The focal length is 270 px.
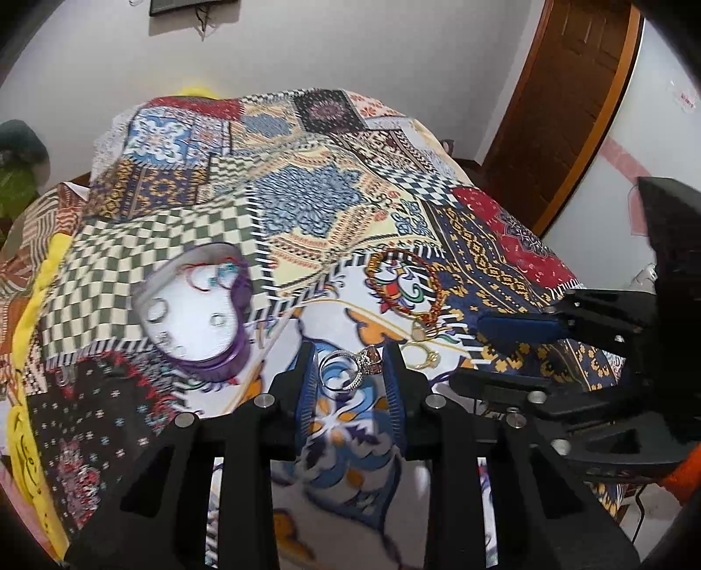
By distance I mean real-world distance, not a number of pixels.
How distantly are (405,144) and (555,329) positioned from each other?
54.8 centimetres

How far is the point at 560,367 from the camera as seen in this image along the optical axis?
0.145m

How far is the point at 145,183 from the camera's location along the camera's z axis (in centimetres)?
29.3

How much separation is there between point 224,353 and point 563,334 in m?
0.201

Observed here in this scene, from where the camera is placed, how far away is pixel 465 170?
1.897 m

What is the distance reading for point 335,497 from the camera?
9.2cm

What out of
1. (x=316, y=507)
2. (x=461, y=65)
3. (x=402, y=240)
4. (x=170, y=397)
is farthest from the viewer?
(x=461, y=65)

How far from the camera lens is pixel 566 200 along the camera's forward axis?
859 mm

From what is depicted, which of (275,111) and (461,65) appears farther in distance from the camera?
(461,65)

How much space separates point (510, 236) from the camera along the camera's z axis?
0.301 meters

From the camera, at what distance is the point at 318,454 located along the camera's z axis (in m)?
0.107

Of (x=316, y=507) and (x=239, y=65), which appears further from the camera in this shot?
(x=239, y=65)

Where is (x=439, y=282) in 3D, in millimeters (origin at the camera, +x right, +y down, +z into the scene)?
(70, -1, 205)

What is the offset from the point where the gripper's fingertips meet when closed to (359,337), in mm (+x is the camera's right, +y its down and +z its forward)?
(5, -2, 27)

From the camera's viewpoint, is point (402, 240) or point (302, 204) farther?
point (302, 204)

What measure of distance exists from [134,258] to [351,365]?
0.735 feet

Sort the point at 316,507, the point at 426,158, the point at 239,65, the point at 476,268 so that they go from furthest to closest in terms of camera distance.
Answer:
the point at 239,65 > the point at 426,158 > the point at 476,268 > the point at 316,507

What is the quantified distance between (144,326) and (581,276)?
1335 mm

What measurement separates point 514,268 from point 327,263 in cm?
20.3

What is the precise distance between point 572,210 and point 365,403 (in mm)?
1253

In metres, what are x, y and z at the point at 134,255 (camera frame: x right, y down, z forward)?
(-0.209, -0.026, 0.196)

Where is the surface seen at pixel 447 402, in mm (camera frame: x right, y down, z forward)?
(30, 38, 76)

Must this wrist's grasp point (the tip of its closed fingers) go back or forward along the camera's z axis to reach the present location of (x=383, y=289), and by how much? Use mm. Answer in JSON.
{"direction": "forward", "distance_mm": 53}

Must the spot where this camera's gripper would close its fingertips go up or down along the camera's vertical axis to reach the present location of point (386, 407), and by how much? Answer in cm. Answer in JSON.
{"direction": "down", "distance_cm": 3.0}

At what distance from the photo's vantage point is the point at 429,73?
1196 mm

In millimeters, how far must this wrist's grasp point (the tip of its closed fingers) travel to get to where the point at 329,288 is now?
68

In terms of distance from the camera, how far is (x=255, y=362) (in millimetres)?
170
